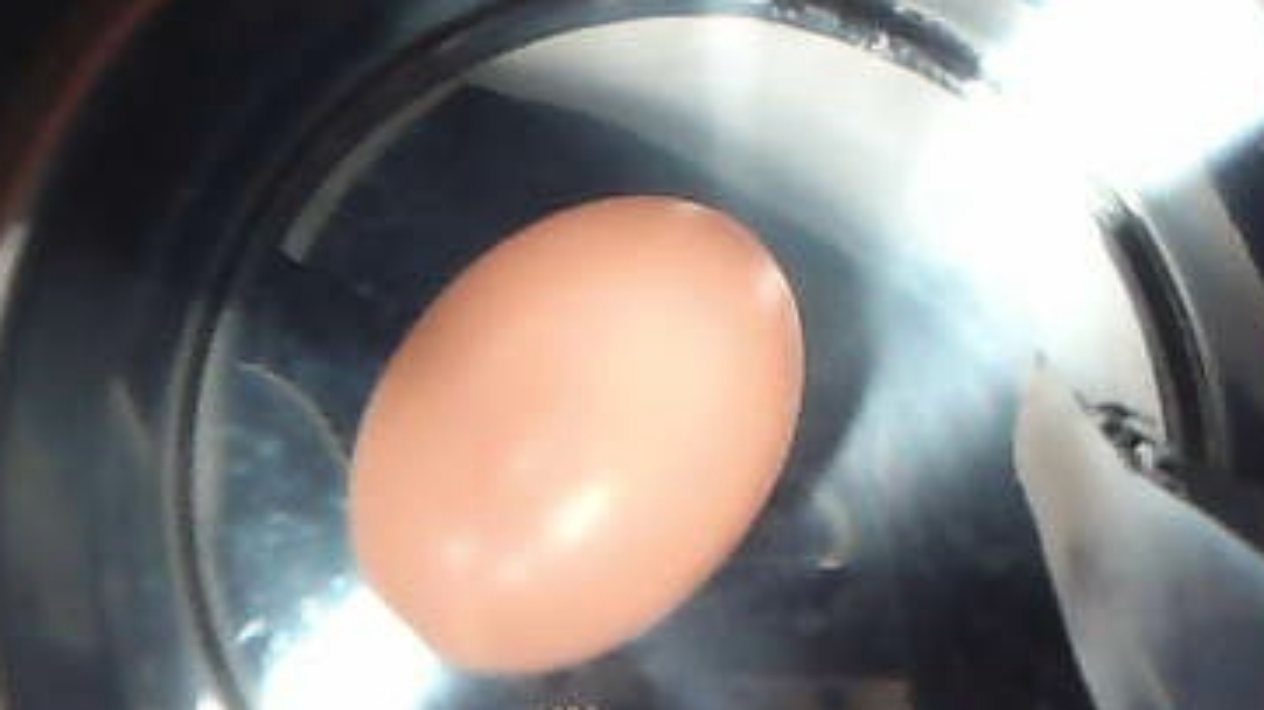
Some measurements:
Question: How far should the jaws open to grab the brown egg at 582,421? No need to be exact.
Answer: Probably around 5cm.

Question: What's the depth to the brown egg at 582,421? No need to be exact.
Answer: That's 16cm.

